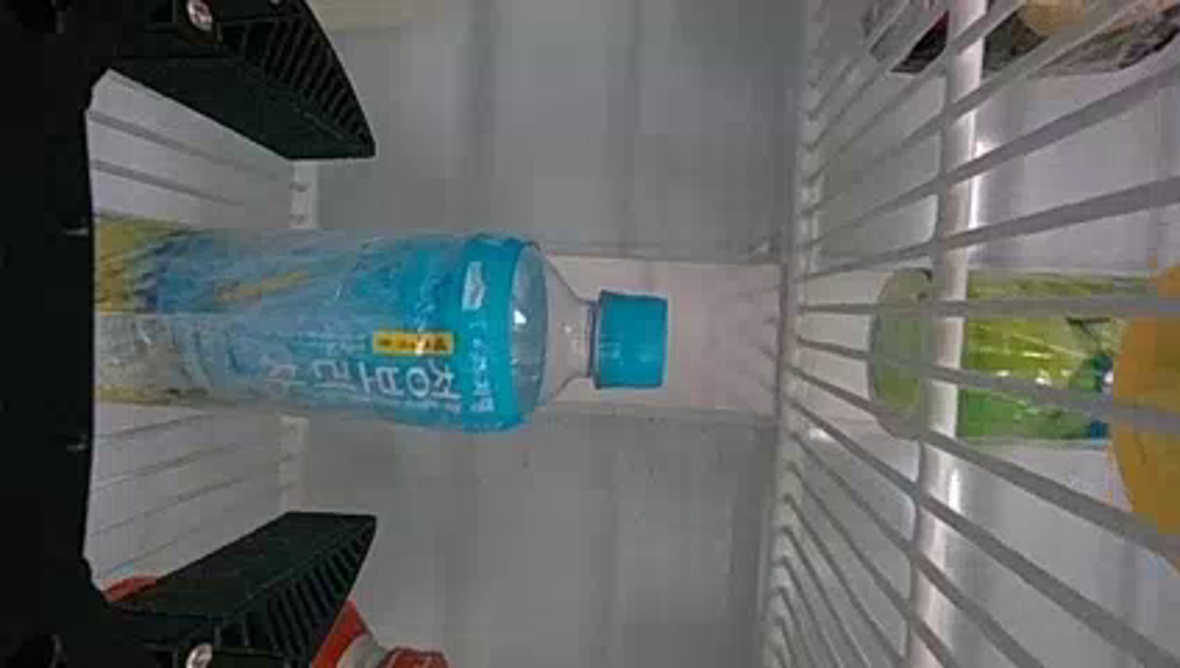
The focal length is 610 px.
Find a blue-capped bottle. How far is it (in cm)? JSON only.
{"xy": [418, 329], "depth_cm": 16.9}
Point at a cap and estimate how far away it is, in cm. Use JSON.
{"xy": [633, 315], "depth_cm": 18.8}
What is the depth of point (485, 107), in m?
0.352
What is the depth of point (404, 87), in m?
0.354
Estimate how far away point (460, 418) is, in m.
0.181
